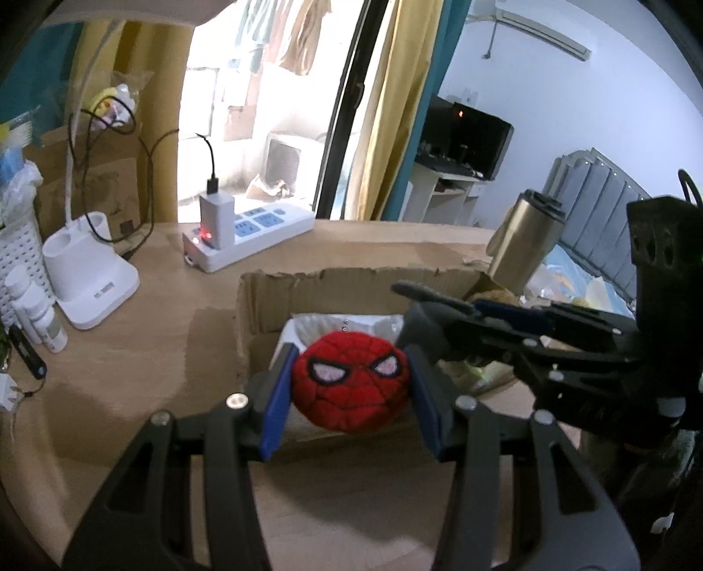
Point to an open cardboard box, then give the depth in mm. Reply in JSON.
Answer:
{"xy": [264, 299], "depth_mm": 208}

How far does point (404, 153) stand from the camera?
3.089ft

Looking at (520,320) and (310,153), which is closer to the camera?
(520,320)

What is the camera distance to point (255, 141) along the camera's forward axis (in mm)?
2106

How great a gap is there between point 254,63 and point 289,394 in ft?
5.025

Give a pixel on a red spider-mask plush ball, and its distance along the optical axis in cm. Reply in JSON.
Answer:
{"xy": [349, 382], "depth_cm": 9.5}

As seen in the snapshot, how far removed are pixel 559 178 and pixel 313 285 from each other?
2166mm

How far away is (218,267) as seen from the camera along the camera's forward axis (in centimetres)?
28.6

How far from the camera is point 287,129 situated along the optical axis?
217.3cm

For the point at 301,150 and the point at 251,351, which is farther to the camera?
the point at 301,150

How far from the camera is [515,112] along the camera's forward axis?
1432 millimetres

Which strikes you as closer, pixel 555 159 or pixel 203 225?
pixel 203 225

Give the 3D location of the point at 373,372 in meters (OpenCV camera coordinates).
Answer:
(0.009, 0.034, 0.100)

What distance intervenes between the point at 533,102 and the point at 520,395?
7.170 ft

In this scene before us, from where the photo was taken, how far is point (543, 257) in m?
0.334

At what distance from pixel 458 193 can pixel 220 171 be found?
1.947 m

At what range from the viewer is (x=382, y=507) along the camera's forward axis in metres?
0.139

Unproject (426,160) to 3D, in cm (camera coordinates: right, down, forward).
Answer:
(40.4, -65.1, 127.4)

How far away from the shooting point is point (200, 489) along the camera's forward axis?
118 millimetres
